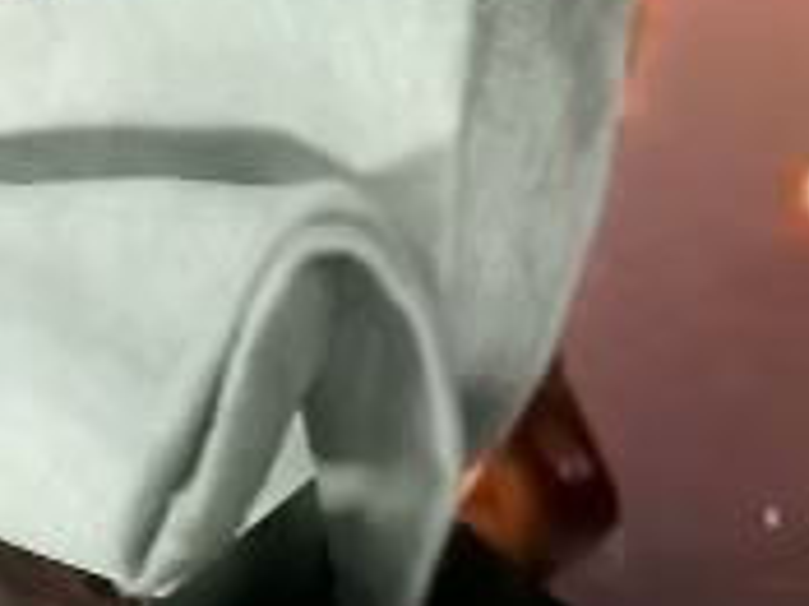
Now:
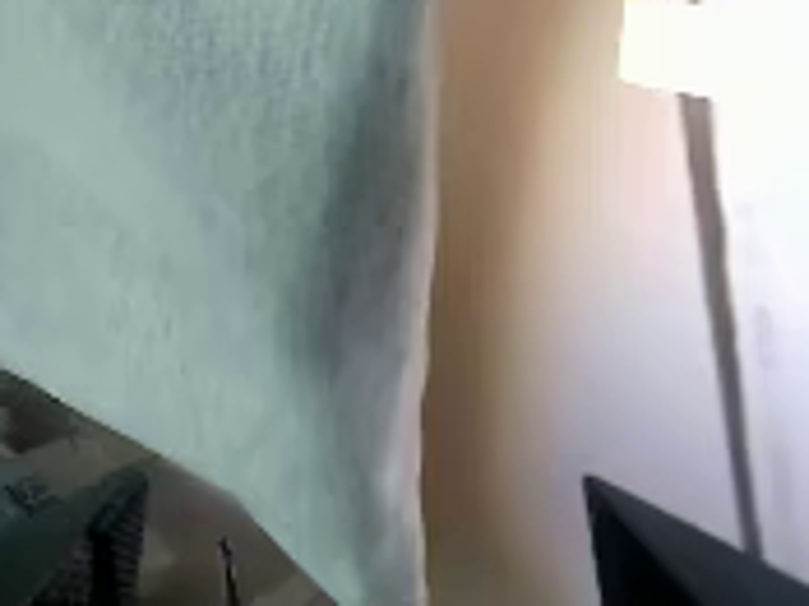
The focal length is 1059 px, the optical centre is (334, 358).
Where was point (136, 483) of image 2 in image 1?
on the gripper
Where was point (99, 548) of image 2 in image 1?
on the gripper
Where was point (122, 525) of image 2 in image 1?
on the gripper
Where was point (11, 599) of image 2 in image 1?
on the gripper
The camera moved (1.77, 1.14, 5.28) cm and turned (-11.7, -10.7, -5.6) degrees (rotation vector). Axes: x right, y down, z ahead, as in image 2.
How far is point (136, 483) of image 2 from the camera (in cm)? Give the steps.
Match in image 1: it moves with the camera, so can't triangulate
Estimated depth: about 18.4 cm
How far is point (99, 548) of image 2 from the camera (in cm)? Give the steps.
Match in image 1: it moves with the camera, so can't triangulate
Estimated depth: about 16.2 cm
